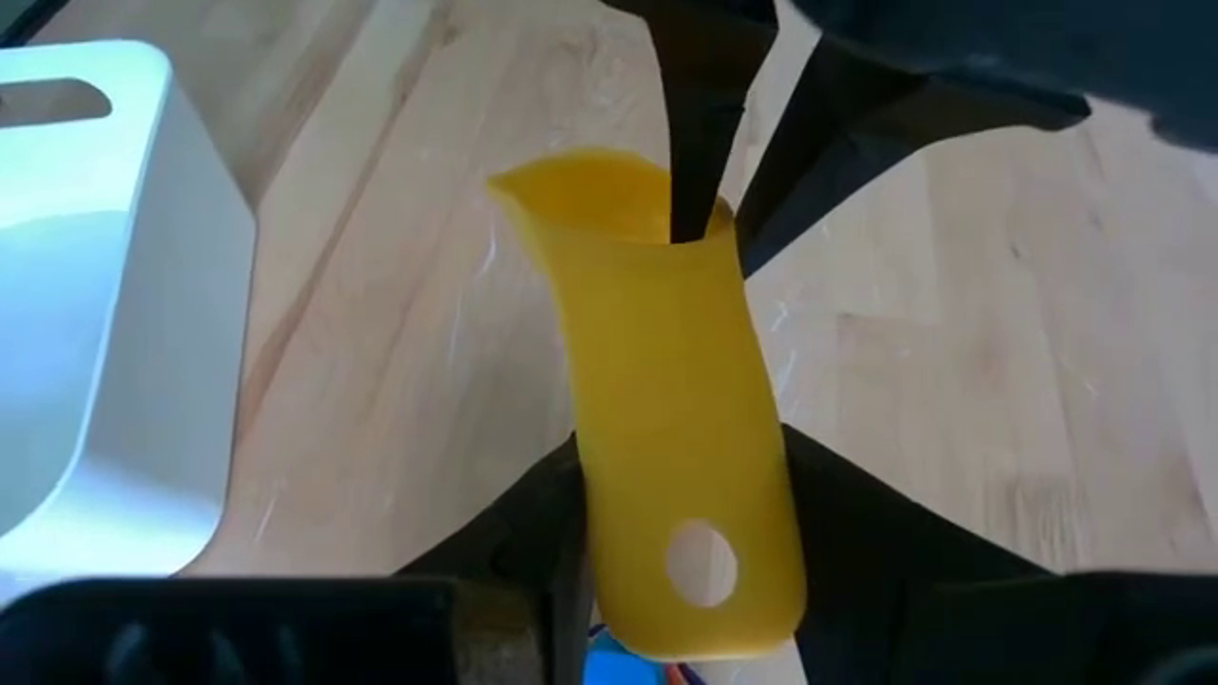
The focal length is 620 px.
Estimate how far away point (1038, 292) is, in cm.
28.6
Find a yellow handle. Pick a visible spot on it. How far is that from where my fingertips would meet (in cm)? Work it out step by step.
Where the fingertips would meet: at (670, 451), depth ≈ 10.9 cm
Yellow handle: at (678, 436), depth ≈ 9.5 cm
Ahead = object depth - fingertip depth = 9.5 - 10.9 = -1.4 cm
Right of the fingertips ≈ 0.0 cm
Down from the fingertips ≈ -0.5 cm
Straight-line distance = √(ahead² + right² + down²) = √((-1.4)² + 0.0² + (-0.5)²) = 1.5 cm
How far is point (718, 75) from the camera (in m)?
0.109
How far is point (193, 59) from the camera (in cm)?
35.8
